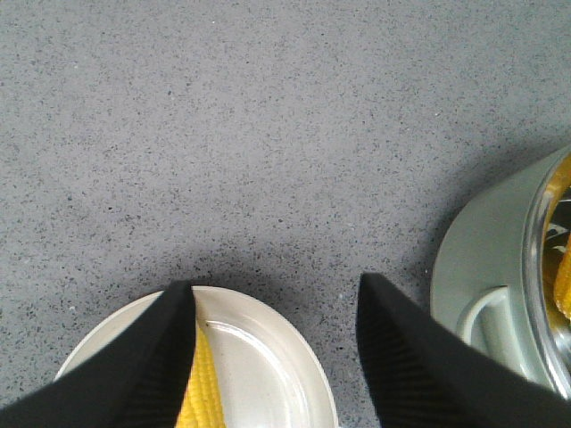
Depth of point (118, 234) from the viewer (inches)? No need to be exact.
~14 inches.
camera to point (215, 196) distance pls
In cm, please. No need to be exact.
~38 centimeters.
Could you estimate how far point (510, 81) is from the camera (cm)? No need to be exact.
~47 centimeters.
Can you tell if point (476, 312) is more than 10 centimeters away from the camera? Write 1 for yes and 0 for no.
1
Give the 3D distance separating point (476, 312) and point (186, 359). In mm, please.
~192 millimeters.
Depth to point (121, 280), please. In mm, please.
~349 millimeters.
